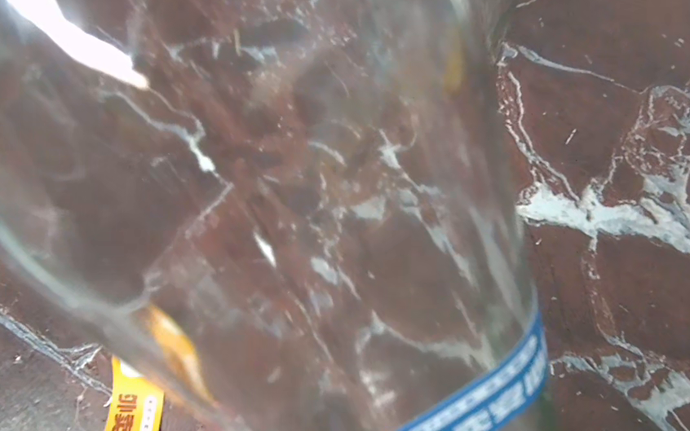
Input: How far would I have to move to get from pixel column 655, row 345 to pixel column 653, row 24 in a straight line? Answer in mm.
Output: 144
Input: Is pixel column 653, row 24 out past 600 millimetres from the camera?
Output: no
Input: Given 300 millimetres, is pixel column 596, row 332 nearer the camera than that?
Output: yes
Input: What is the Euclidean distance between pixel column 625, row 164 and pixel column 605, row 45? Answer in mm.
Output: 57
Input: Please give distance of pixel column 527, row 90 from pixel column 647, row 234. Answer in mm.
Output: 80
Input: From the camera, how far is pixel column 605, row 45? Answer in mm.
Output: 258
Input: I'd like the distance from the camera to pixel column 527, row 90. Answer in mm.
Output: 253
